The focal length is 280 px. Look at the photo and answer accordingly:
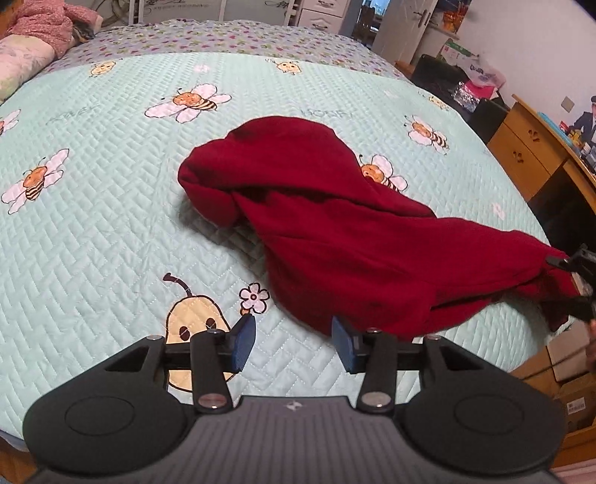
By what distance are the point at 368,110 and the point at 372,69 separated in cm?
48.1

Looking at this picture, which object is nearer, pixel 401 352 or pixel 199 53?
pixel 401 352

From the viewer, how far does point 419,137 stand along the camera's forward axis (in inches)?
22.34

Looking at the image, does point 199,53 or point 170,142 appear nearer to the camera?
point 170,142

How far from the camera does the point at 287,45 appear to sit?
830 millimetres

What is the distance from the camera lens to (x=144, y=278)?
244 millimetres

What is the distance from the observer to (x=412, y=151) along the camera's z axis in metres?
0.51

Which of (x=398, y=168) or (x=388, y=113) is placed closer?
(x=398, y=168)

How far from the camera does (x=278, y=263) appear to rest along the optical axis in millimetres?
252

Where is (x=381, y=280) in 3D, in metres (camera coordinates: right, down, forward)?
(0.079, 0.025, 0.237)

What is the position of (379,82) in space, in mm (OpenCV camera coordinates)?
(285, -560, 755)

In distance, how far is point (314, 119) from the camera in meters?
0.49

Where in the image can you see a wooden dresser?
[529, 153]

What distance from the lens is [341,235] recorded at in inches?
9.90

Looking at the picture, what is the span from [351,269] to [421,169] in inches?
14.05

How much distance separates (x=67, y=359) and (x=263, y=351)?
0.19m

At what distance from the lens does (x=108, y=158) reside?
1.065ft

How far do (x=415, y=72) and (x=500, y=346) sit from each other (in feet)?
5.90

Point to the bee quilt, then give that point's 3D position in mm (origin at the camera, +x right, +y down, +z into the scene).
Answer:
[112,223], at (-207, -33, 269)
